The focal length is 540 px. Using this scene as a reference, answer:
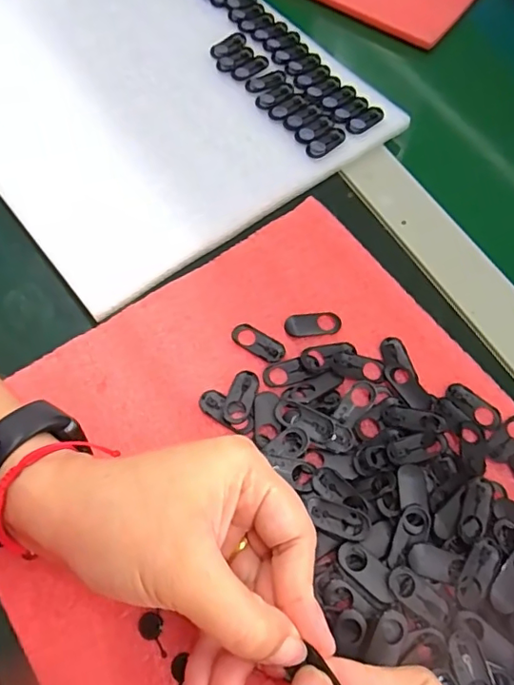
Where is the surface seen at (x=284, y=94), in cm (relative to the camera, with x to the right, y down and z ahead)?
(1.9, -17.8, 38.9)

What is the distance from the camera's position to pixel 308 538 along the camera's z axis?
210 mm

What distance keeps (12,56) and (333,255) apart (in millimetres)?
296

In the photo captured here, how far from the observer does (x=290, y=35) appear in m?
0.42

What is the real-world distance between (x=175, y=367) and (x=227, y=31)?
28.2 cm

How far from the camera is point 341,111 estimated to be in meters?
0.38

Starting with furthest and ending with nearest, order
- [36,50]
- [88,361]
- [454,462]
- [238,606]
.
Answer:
[36,50]
[88,361]
[454,462]
[238,606]

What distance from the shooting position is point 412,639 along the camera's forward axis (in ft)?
0.77

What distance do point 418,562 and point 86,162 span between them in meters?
0.31

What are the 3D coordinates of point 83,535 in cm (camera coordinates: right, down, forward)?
(-6.1, 6.8, 19.1)

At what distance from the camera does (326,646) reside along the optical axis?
0.20 meters

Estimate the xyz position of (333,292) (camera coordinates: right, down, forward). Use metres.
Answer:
(0.045, -0.029, 0.318)

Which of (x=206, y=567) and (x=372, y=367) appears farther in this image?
(x=372, y=367)

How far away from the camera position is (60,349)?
0.30 meters

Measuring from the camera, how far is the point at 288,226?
0.34m

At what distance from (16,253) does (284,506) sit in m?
0.24

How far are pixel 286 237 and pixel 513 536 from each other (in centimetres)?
20.5

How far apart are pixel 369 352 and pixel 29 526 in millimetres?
189

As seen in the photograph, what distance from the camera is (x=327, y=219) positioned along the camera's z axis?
1.126 feet

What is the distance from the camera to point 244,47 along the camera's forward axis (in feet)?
1.34

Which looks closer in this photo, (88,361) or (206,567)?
(206,567)

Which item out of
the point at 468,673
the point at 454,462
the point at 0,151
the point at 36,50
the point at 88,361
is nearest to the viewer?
the point at 468,673

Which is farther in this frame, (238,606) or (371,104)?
(371,104)
